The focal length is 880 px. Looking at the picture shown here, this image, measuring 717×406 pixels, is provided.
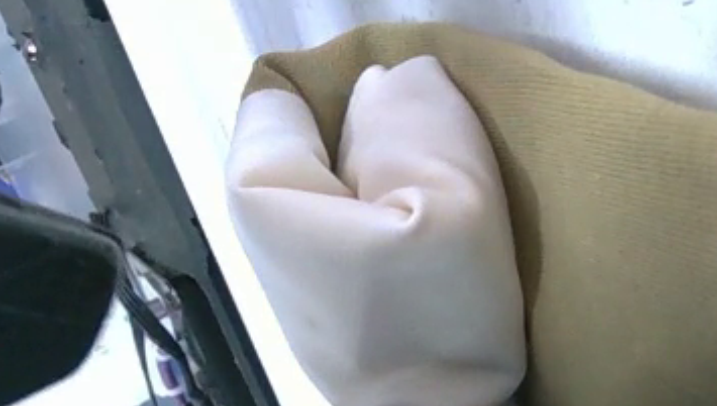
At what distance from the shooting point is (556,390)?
0.10 m

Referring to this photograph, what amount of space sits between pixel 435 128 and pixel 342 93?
0.061 ft

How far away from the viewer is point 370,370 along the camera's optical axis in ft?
0.34

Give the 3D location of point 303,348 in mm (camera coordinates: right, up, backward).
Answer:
(-7, -18, -108)

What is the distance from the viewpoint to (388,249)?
0.09m

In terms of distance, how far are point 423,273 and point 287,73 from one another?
0.04m

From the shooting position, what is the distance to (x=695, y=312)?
79mm

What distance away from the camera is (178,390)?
37.8 centimetres

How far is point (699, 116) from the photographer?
7.4 centimetres

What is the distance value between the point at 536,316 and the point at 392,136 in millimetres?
27

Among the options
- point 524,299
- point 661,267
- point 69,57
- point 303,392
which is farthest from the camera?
point 69,57

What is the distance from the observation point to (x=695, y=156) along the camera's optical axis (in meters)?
0.07

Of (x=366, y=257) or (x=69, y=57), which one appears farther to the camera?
(x=69, y=57)

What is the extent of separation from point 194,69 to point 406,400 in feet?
0.38

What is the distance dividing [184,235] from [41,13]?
9.1cm

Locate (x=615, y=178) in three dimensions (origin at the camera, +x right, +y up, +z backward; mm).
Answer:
(25, 2, -83)

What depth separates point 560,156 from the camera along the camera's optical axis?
90mm

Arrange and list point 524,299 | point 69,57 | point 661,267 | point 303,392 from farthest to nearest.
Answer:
point 69,57 > point 303,392 > point 524,299 > point 661,267

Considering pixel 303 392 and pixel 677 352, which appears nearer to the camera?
pixel 677 352

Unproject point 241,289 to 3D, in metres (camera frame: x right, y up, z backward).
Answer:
(-0.034, -0.026, -0.259)

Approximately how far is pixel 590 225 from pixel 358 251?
24mm

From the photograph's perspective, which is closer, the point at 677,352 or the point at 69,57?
the point at 677,352

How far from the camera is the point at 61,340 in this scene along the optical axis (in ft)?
0.24
